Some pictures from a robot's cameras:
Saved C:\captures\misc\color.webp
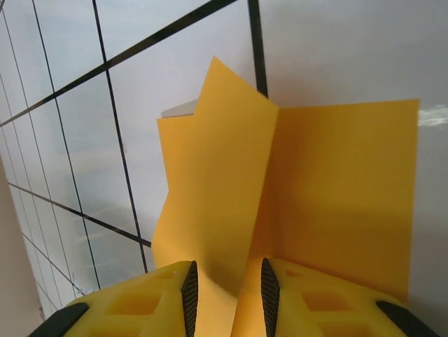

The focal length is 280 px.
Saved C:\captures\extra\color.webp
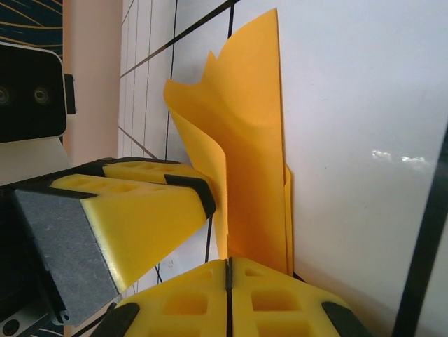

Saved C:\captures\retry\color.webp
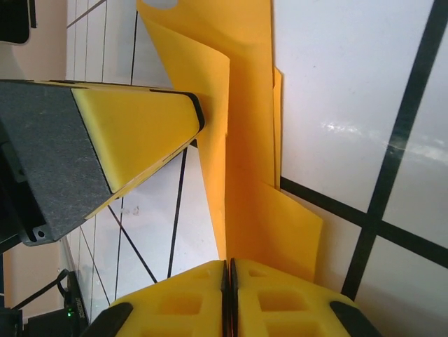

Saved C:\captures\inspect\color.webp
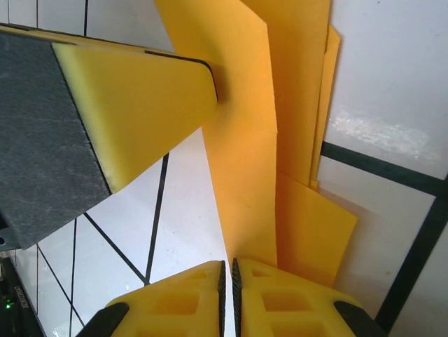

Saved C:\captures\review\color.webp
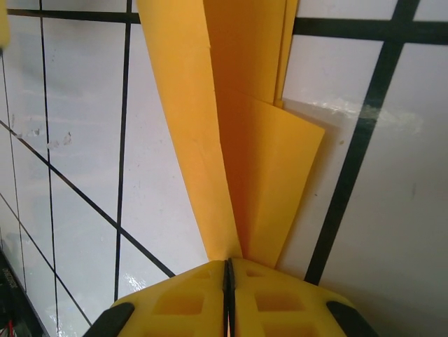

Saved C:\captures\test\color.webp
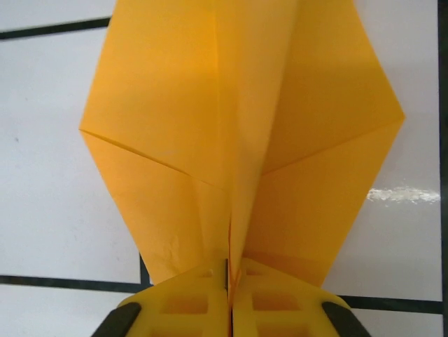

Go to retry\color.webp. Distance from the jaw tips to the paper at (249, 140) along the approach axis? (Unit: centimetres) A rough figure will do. 3 cm
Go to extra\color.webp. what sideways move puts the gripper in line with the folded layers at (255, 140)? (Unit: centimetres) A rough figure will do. 1 cm right
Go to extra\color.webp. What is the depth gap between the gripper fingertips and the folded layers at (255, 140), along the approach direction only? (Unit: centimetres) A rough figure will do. 3 cm
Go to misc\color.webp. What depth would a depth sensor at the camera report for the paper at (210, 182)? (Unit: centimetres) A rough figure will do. 9 cm
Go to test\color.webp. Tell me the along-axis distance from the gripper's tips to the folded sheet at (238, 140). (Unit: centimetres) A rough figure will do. 2 cm
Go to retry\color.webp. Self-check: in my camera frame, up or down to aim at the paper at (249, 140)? Up
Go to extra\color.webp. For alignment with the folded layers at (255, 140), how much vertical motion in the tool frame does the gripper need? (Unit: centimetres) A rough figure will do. 4 cm up
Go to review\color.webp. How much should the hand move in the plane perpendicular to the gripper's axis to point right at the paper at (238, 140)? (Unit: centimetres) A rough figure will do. 0 cm right, 4 cm up
